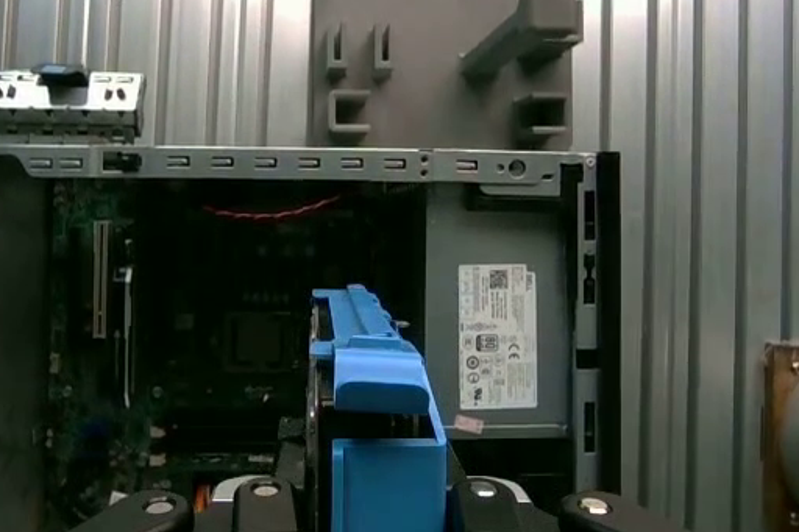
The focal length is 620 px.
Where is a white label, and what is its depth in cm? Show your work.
Position in the image: (500, 356)
Edge pixels: (498, 266), (498, 407)
Span in pixels = 407 − 266 = 141 px
True span ≈ 7.6 cm
Depth = focal length × true span ÷ span in pixels = 620 × 7.6 ÷ 141 = 33.4 cm
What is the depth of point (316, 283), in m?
0.47
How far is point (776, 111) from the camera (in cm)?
51.4
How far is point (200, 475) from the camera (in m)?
0.44
